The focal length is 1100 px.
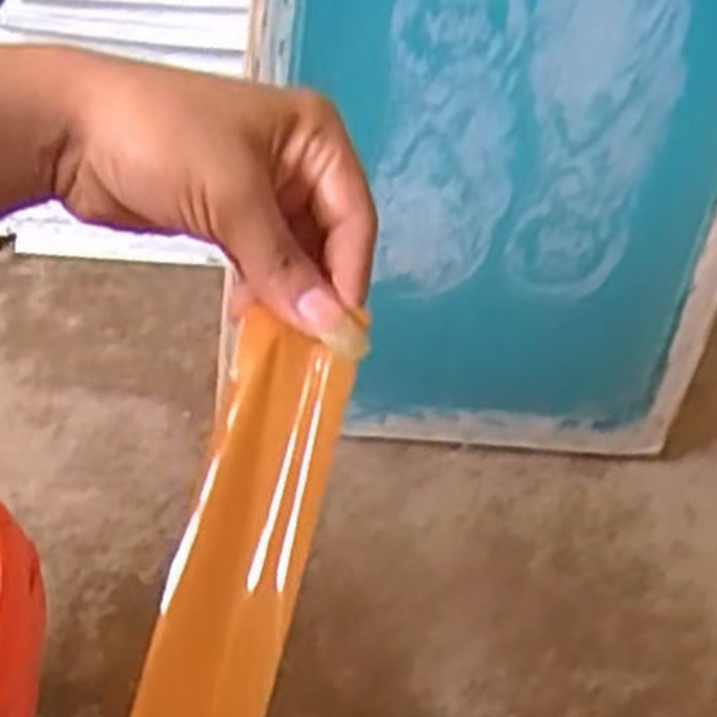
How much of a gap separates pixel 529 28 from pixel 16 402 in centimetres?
48.0

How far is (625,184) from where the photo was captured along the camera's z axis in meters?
0.808

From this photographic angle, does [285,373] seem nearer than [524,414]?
Yes

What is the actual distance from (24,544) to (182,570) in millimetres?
248

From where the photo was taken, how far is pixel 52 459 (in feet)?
2.782

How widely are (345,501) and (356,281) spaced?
0.486 m

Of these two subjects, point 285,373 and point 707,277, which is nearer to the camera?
point 285,373

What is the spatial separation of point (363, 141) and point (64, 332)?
31.9 centimetres

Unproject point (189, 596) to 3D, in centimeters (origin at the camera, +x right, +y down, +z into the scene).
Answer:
(-5.7, 8.1, 36.6)

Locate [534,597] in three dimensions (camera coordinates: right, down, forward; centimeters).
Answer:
(12.9, 17.9, 83.2)

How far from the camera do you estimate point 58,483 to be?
83.1 cm

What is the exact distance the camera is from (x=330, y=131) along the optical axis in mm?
401

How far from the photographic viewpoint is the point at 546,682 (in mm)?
786

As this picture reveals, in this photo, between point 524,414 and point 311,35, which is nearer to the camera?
point 311,35

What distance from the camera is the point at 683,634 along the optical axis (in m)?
0.829

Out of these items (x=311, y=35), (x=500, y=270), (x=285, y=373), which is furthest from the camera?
(x=500, y=270)

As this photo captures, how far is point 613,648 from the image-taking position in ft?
2.665

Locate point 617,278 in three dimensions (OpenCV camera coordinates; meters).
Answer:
(0.186, -0.056, 0.847)

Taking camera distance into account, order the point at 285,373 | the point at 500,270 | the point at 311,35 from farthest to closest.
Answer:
the point at 500,270, the point at 311,35, the point at 285,373

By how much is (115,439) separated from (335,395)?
1.695 feet

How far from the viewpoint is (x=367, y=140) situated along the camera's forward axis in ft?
2.547

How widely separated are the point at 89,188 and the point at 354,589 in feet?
1.604

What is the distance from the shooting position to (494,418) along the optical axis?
0.911 m
